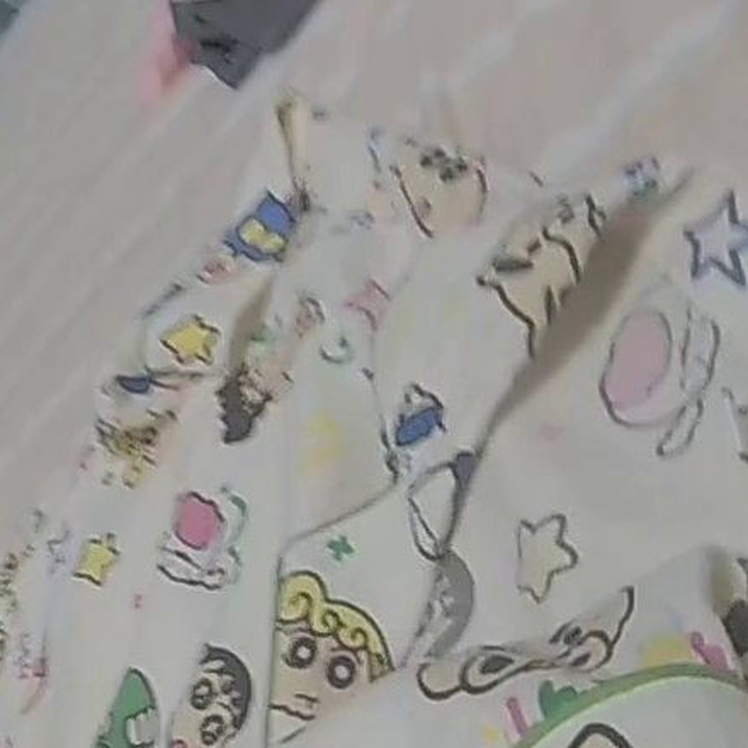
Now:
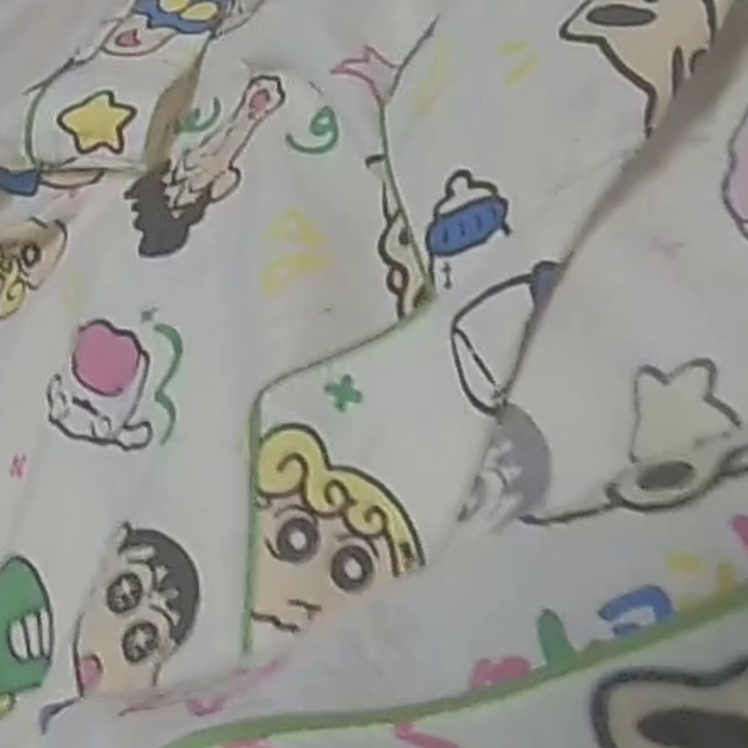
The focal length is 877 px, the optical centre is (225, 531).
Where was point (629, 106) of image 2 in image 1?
[517, 334]
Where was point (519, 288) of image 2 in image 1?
[445, 471]
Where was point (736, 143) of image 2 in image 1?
[615, 343]
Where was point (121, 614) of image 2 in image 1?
[200, 710]
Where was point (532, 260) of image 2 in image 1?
[455, 451]
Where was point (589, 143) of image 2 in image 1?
[492, 364]
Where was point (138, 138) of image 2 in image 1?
[221, 351]
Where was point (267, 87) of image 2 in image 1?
[311, 309]
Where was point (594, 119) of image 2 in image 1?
[495, 346]
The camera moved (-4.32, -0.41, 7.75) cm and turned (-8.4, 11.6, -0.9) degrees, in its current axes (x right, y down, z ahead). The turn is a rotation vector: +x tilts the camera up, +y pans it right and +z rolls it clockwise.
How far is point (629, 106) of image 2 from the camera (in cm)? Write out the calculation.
Same point in image 1: (517, 334)
Lens distortion: too large to triangulate
Estimated depth ≈ 14.8 cm
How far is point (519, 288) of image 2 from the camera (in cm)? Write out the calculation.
Same point in image 1: (445, 471)
Lens distortion: too large to triangulate
Estimated depth ≈ 16.3 cm
